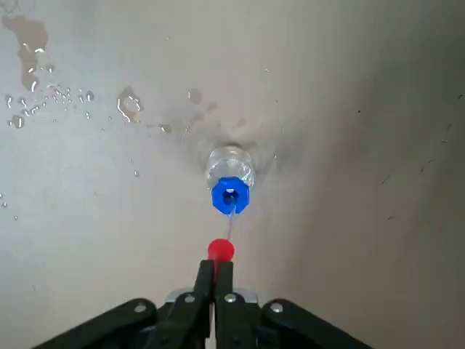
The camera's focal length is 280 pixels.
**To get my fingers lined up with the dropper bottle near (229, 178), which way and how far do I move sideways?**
0.4 cm right.

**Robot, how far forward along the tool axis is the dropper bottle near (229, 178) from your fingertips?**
About 11.2 cm.

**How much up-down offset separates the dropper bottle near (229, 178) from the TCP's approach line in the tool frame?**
3.9 cm up.

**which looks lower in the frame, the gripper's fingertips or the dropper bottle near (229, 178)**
The gripper's fingertips.

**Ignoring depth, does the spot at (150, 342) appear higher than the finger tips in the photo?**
No.

